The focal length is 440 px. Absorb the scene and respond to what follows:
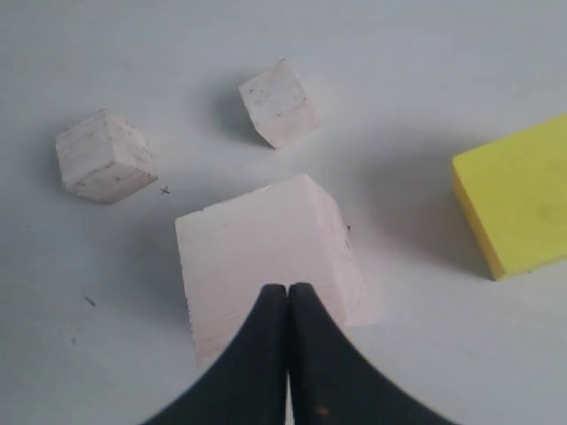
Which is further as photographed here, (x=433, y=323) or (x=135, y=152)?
(x=135, y=152)

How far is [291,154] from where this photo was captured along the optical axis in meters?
0.318

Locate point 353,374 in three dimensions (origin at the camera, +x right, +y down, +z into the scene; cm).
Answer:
(1.2, 3.0, 7.5)

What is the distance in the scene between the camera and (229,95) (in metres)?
0.353

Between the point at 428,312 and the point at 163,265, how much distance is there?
0.193m

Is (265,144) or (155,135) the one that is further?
(155,135)

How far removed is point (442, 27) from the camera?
11.97 inches

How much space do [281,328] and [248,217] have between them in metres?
0.134

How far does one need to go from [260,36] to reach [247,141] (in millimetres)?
91

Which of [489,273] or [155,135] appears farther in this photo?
[155,135]

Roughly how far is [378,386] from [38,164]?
0.425 m

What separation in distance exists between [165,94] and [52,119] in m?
0.127

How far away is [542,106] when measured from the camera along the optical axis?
26.7 cm

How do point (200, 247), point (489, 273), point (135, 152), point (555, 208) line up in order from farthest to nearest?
point (135, 152), point (489, 273), point (200, 247), point (555, 208)

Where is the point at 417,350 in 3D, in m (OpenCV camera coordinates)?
(0.079, 0.090, 0.256)

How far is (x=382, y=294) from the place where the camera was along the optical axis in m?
0.271

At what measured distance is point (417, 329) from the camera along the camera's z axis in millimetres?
259

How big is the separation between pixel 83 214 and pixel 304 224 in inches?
9.61

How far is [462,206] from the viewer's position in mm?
261

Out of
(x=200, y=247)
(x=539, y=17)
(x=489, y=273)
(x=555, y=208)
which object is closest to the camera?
(x=555, y=208)

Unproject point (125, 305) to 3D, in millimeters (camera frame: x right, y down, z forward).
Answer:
(-121, 85, 338)

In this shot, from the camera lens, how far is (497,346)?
0.798 feet

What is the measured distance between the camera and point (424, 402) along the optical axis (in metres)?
0.249
